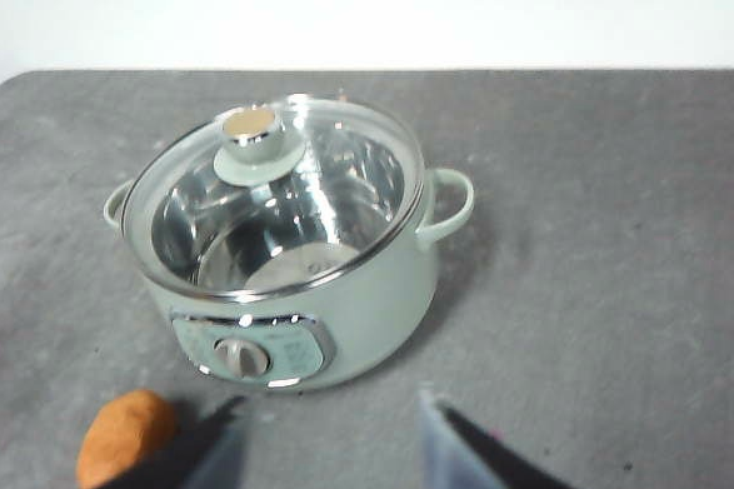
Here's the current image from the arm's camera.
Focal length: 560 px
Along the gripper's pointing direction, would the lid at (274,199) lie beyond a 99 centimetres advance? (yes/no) No
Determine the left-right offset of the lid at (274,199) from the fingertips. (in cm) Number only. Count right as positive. -6.7
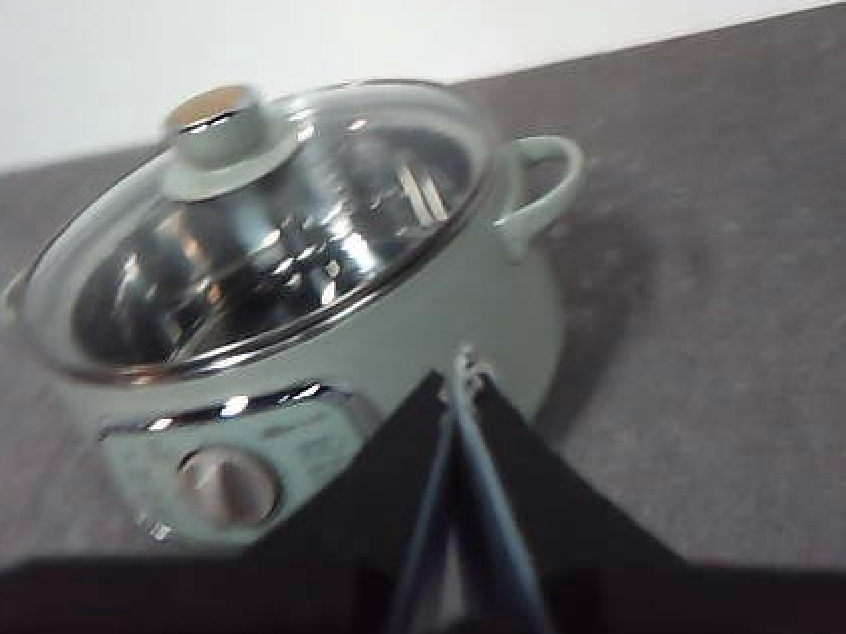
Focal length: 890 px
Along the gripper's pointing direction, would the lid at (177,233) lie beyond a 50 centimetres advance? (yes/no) No
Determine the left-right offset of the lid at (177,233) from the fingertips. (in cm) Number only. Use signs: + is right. -16.1
